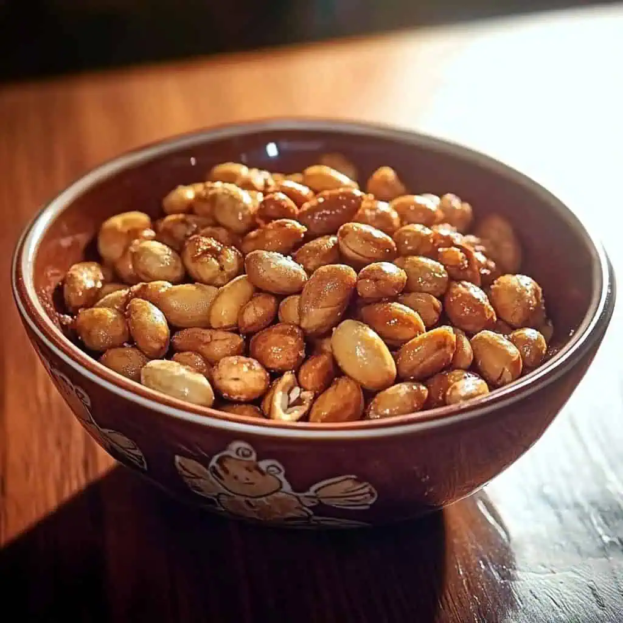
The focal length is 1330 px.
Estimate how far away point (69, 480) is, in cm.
29.4
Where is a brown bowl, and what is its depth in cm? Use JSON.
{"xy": [317, 451], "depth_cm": 23.6}
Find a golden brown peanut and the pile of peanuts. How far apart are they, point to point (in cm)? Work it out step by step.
Golden brown peanut: at (177, 382), depth ≈ 25.7 cm
Pile of peanuts: at (309, 295), depth ≈ 27.1 cm
Offset across the image ≈ 3.1 cm
Depth offset = 27.1 - 25.7 = 1.4 cm
Total distance = √(offset across the image² + depth offset²) = √(3.1² + 1.4²) = 3.4 cm
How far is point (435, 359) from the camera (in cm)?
26.3
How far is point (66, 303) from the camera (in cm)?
29.2
